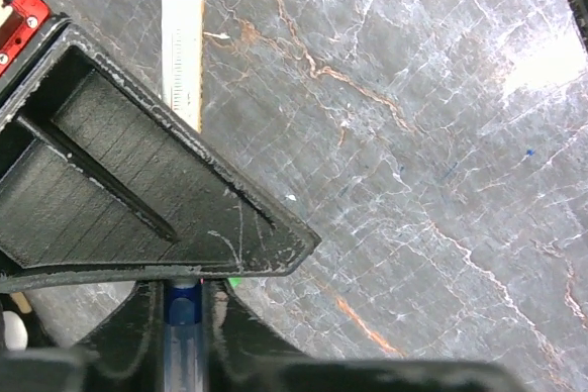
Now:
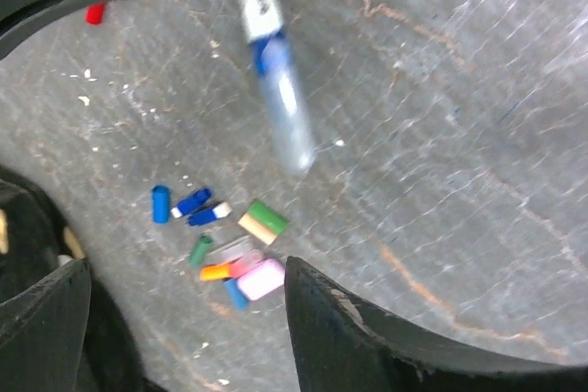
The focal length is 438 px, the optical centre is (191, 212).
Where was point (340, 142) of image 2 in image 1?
[293, 197]
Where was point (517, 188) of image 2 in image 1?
[461, 241]
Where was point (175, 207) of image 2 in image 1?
hidden
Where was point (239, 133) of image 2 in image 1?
hidden
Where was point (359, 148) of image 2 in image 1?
[311, 202]
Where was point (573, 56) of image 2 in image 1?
[503, 121]
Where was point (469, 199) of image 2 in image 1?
[417, 251]
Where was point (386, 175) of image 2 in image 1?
[338, 228]
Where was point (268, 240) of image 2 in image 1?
hidden
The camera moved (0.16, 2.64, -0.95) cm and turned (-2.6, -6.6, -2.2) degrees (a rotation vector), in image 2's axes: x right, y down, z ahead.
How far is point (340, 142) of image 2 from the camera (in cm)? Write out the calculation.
Match in image 1: (293, 197)
Lens distortion: small
Without the rotation = (293, 197) rotated by (2.6, 6.6, 2.2) degrees = (349, 181)
Parallax in y = 181 - 142 = 39 px
Pixels from centre = 181 - 212 = -31 px
Depth = (focal length * move down - pixels from centre * move ahead) / parallax = (438 * 2.64 - (-31) * (-0.95)) / 39 = (1156.32 - 29.45) / 39 = 1126.87 / 39 = 28.9 cm
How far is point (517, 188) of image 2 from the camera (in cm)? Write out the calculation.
Match in image 1: (461, 241)
Lens distortion: small
Without the rotation = (461, 241) rotated by (2.6, 6.6, 2.2) degrees = (534, 235)
Parallax in y = 235 - 188 = 47 px
Pixels from centre = 235 - 212 = 23 px
Depth = (focal length * move down - pixels from centre * move ahead) / parallax = (438 * 2.64 - 23 * (-0.95)) / 47 = (1156.32 - (-21.85)) / 47 = 1178.17 / 47 = 25.1 cm
